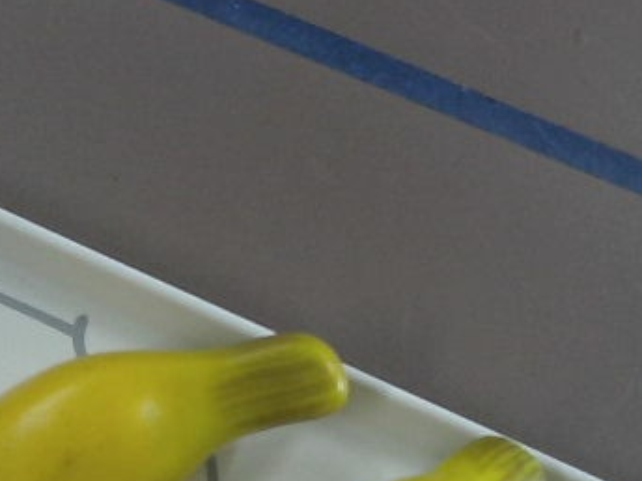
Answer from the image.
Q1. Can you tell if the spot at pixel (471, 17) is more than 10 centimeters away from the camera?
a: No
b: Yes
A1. b

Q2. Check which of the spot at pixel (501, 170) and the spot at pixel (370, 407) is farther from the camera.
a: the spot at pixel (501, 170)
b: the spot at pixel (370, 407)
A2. a

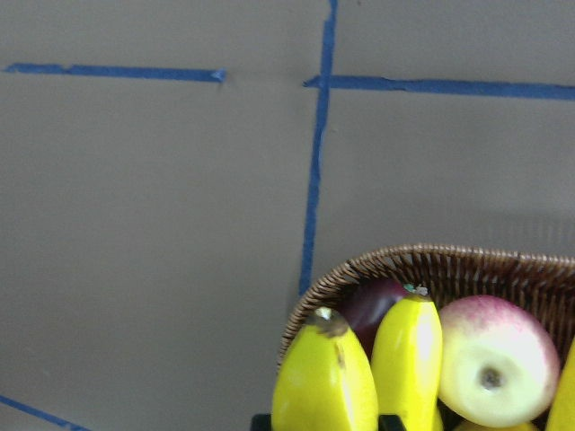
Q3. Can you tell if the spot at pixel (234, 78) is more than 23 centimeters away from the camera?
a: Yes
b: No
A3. a

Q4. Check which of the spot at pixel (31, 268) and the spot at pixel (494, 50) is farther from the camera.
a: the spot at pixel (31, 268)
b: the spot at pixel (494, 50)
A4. a

